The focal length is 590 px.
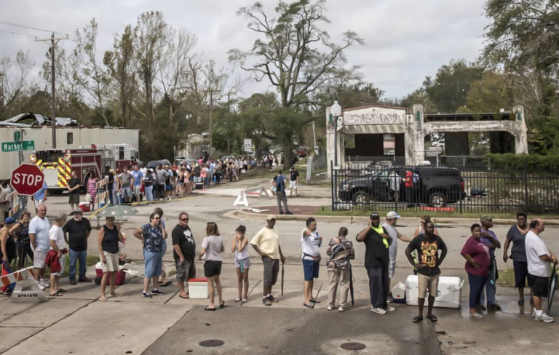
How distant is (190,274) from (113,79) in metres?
48.6

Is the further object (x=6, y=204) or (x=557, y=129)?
(x=557, y=129)

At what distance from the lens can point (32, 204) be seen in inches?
959

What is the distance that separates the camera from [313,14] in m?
51.4

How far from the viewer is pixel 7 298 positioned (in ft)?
34.6

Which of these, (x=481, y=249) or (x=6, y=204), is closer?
(x=481, y=249)

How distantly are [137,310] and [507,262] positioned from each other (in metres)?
8.63

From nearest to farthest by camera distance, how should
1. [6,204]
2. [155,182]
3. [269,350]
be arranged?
[269,350], [6,204], [155,182]

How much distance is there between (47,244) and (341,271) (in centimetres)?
542

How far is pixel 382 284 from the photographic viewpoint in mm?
9617

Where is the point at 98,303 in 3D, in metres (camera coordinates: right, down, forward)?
(-3.14, 2.19, 10.32)

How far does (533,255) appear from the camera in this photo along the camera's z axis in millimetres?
9031

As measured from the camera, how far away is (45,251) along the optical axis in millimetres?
10930

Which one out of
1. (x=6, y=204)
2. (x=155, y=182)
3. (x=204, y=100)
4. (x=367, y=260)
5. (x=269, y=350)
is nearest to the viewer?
(x=269, y=350)

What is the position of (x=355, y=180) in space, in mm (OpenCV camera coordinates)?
(2844, 95, 22219)

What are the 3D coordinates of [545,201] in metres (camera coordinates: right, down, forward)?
(9.20, 0.82, 20.55)

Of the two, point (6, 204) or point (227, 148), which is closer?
point (6, 204)

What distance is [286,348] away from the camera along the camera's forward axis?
7.98m

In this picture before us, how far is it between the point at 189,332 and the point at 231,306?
1.57m

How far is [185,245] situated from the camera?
10492mm

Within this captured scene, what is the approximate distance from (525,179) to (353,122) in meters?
19.2

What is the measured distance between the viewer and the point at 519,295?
10.1 metres

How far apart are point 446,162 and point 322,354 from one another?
1323 inches
